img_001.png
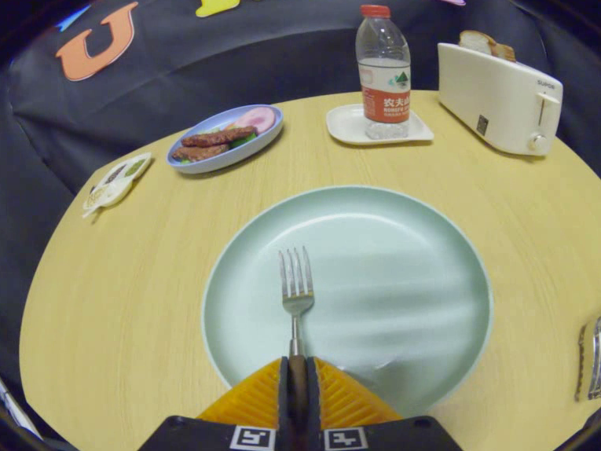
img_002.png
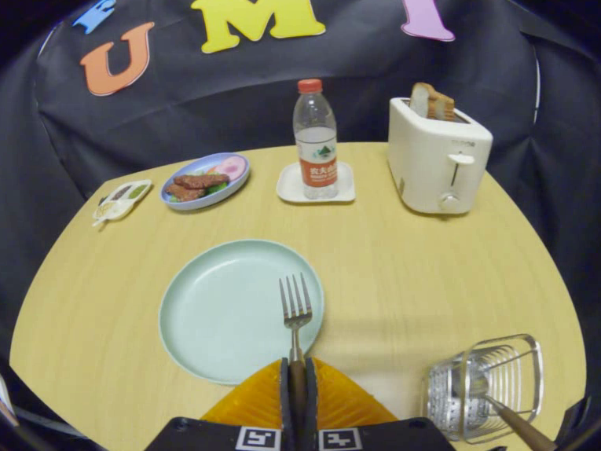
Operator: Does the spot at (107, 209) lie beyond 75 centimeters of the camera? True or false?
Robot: false
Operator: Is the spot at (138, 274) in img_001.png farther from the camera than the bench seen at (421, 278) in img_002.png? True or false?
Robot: false
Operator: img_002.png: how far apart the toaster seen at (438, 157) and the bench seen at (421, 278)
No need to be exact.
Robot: 19 centimeters
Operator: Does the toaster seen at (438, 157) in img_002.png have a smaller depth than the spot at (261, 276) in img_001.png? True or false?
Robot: false
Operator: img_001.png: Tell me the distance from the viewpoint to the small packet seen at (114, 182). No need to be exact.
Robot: 41 centimeters
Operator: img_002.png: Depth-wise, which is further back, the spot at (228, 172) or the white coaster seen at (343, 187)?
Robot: the spot at (228, 172)
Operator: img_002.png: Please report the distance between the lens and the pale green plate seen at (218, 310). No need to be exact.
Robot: 29 centimeters
